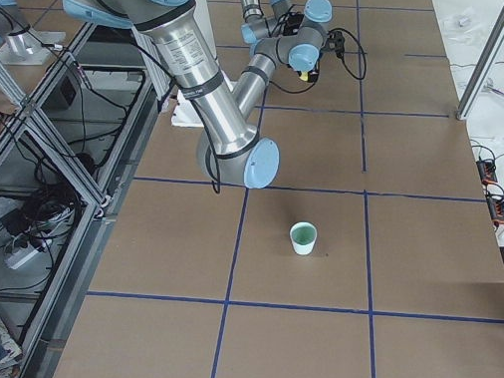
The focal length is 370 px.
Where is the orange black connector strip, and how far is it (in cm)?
(498, 205), 128.7 cm
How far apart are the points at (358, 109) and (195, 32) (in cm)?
91.6
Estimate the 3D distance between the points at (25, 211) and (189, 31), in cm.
189.8
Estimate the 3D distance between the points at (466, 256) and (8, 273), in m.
2.10
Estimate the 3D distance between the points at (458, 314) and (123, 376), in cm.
88.8
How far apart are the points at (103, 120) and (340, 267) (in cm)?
211.6
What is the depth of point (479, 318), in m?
0.99
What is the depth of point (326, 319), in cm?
99.8
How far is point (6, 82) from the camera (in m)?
1.44
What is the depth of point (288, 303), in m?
1.02
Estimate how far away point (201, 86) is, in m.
0.71
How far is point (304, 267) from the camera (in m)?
1.08
